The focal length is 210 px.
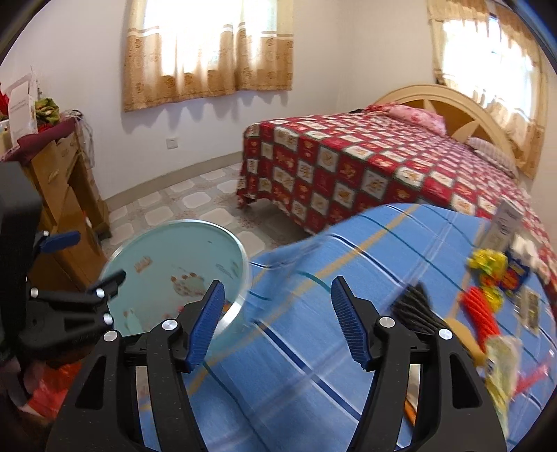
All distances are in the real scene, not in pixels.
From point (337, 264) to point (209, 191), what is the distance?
1464 millimetres

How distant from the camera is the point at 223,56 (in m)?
1.208

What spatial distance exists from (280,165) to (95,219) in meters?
1.167

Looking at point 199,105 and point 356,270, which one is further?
point 199,105

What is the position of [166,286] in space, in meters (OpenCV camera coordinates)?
(-0.209, 0.111, 0.363)

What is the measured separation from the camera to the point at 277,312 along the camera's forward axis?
21.1 centimetres

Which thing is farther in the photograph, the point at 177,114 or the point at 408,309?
the point at 177,114

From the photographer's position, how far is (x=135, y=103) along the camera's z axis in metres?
1.010

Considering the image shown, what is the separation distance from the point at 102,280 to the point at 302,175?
81.2 centimetres

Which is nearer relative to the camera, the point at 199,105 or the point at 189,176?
the point at 199,105

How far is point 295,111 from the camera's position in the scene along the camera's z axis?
2109 mm

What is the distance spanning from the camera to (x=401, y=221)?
32.0cm

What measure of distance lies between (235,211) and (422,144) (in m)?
1.215

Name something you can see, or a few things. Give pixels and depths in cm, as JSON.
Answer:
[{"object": "blue checked cloth", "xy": [313, 313], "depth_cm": 19.4}]

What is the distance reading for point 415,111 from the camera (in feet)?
4.898

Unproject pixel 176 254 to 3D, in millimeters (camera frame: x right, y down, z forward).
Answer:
(-174, 46, 348)

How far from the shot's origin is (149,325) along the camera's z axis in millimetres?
312

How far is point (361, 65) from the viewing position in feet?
6.448
